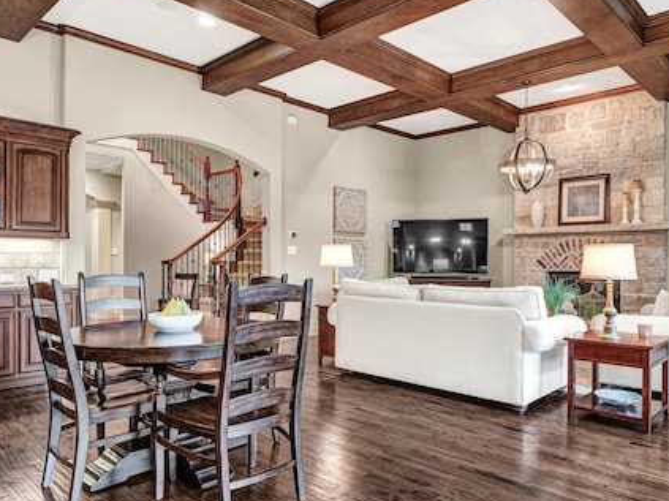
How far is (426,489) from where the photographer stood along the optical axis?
2.53 metres

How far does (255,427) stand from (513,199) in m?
6.53

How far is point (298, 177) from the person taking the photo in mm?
7265

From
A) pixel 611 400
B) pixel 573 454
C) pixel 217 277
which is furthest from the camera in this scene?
pixel 217 277

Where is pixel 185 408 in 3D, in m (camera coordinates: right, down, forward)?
(-0.68, 0.72, 2.49)

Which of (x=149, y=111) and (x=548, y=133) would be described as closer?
(x=149, y=111)

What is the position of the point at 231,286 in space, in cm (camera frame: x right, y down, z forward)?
(-39, 14, 209)

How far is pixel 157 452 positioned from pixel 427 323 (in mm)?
2331

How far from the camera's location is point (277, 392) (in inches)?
92.1

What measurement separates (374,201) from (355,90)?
6.98ft

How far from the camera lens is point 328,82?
6.44 metres

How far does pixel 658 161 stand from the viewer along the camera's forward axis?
631cm

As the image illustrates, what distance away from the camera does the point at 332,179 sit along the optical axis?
777cm

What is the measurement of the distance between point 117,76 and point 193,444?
13.0ft

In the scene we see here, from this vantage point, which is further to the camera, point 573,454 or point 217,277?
point 217,277

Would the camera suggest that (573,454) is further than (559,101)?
No

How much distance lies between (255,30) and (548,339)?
3303mm

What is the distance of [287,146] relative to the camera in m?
7.11

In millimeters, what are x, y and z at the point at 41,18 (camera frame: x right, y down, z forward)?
(-2328, -1853, 4505)

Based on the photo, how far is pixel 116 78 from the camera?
5411 millimetres

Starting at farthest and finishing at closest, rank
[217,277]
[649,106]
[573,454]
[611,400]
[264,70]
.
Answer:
1. [217,277]
2. [649,106]
3. [264,70]
4. [611,400]
5. [573,454]

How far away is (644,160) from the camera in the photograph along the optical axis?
21.1 ft

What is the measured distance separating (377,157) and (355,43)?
154 inches
